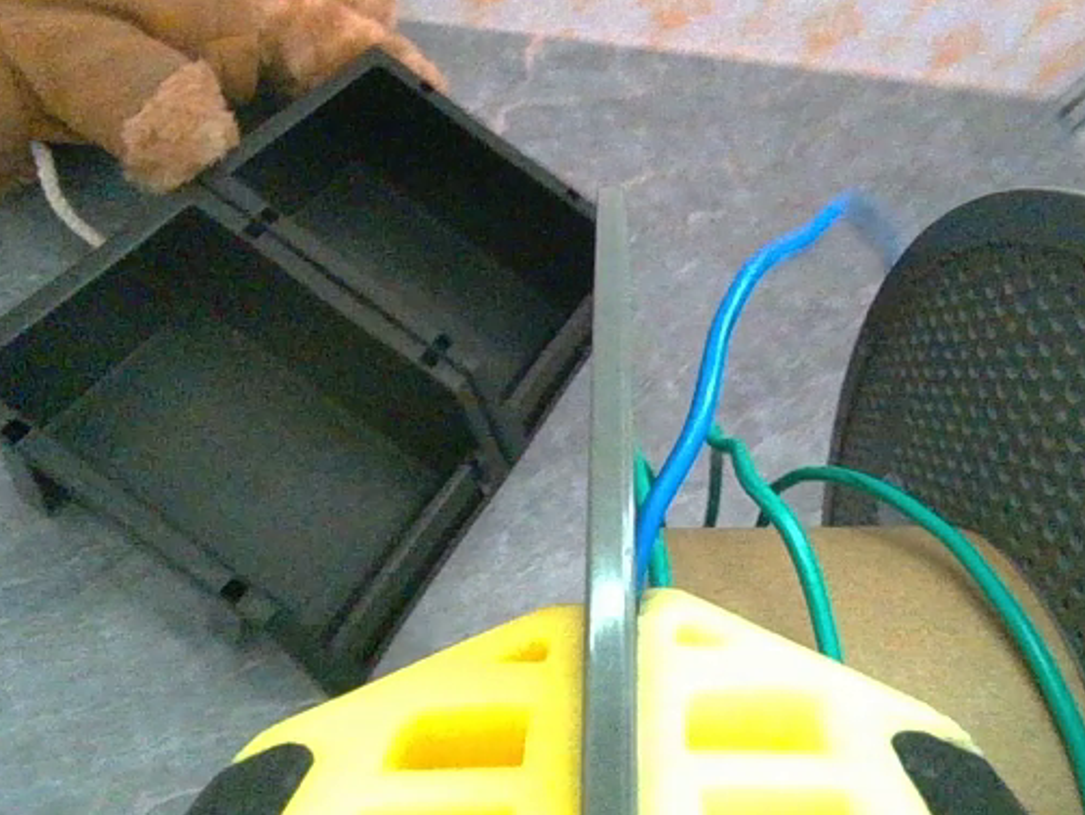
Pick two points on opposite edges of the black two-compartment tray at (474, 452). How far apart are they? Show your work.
True size ≈ 18.4 cm
Edge pixels: (134, 220), (504, 479)
Apparent size = √((504 − 134)² + (479 − 220)²) = 452 px
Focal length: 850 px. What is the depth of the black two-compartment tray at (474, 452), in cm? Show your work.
Distance from the camera = focal length × true size ÷ apparent size = 850 × 18.4 ÷ 452 = 34.6 cm
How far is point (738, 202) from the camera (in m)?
0.586
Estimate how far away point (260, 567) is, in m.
0.356
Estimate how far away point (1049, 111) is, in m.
0.827
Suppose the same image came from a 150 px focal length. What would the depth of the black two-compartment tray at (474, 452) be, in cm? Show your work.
Distance from the camera = focal length × true size ÷ apparent size = 150 × 18.4 ÷ 452 = 6.1 cm
